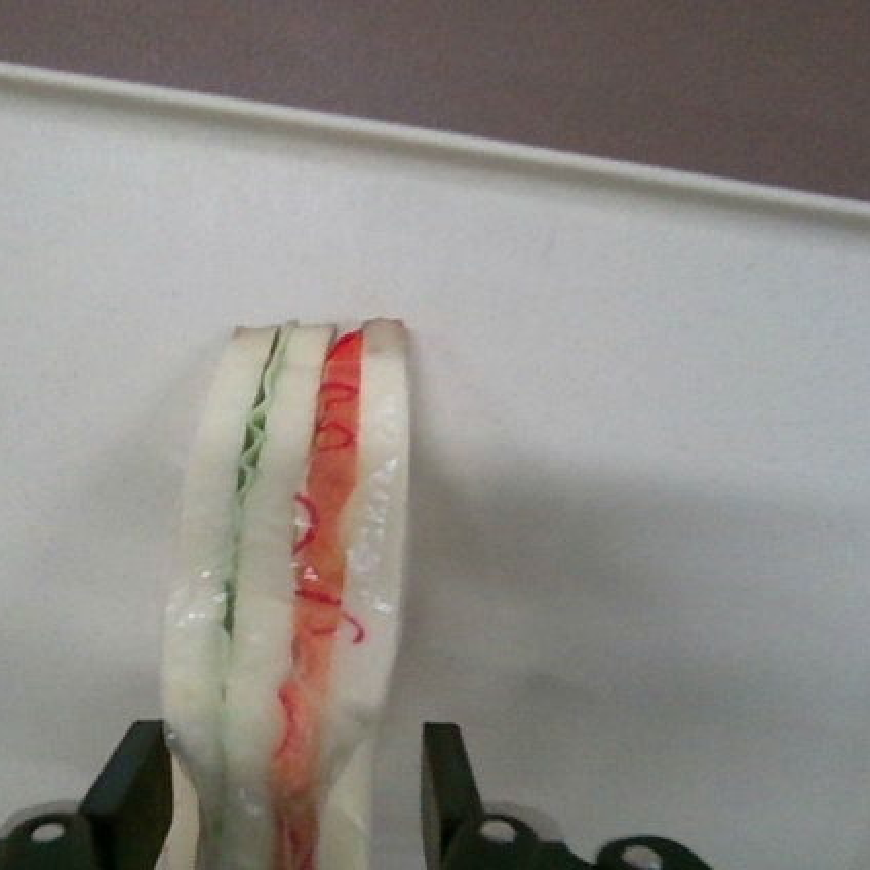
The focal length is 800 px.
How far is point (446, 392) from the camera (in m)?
0.21
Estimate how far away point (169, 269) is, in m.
0.21
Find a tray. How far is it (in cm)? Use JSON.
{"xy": [682, 450], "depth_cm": 21.3}
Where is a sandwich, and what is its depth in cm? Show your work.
Pixel: (292, 534)
Endpoints: (162, 645), (395, 658)
Size in pixels = sqrt((395 - 162)^2 + (658 - 645)^2) = 233 px
Real size ≈ 4.4 cm
Distance from the camera = focal length * real size / size in pixels = 800 * 4.4 / 233 = 15.1 cm
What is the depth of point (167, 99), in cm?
19.9
